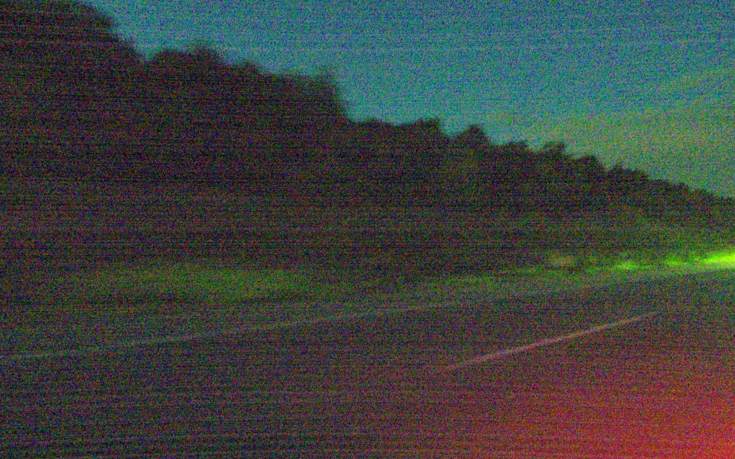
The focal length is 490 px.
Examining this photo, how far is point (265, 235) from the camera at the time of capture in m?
16.7

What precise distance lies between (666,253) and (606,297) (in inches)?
936

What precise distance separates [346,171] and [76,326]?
17.3m

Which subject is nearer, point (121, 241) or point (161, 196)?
point (121, 241)

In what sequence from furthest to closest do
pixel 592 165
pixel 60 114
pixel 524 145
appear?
pixel 592 165 > pixel 524 145 > pixel 60 114

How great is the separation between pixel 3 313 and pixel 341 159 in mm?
19857

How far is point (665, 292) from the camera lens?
13.9 metres

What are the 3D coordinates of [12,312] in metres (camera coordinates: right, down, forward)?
(-6.73, 1.52, 9.18)

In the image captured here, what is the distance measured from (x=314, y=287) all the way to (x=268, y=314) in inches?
157

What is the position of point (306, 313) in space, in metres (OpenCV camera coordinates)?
(-1.24, 1.64, 9.88)

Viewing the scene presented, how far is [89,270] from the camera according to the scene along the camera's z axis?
10.4m

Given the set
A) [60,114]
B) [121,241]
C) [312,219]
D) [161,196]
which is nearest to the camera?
[121,241]

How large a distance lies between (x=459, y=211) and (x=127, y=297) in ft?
75.5

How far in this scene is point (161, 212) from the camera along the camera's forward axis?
15285 mm

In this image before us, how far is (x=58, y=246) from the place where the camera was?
41.2ft

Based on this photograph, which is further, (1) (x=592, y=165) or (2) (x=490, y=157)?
(1) (x=592, y=165)

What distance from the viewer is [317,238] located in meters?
18.0

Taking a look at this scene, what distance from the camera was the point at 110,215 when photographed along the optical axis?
568 inches

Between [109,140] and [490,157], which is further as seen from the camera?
[490,157]

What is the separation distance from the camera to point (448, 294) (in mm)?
13280

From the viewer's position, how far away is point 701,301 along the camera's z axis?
11896 mm

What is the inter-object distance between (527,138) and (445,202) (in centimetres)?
4347

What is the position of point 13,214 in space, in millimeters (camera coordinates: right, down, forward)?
(-9265, -373, 12667)
